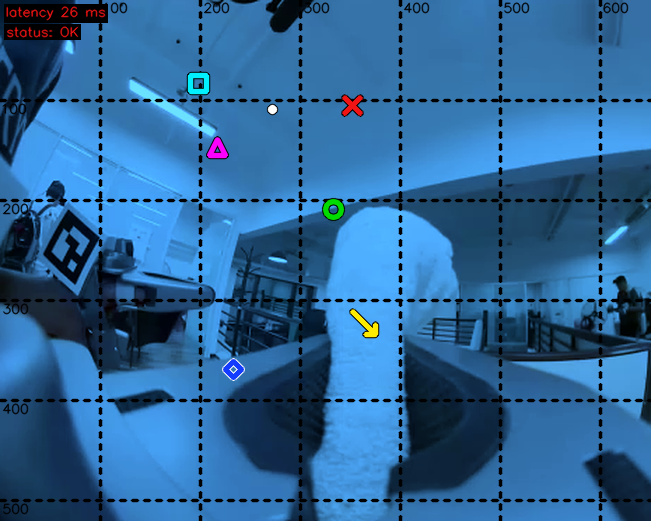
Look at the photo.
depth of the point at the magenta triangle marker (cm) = 311
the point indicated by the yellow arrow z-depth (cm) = 9
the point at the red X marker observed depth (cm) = 216
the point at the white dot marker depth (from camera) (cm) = 246
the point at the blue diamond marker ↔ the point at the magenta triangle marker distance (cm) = 397
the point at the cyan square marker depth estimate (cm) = 215
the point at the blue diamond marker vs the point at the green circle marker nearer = point at the blue diamond marker
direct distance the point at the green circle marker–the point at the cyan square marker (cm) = 262
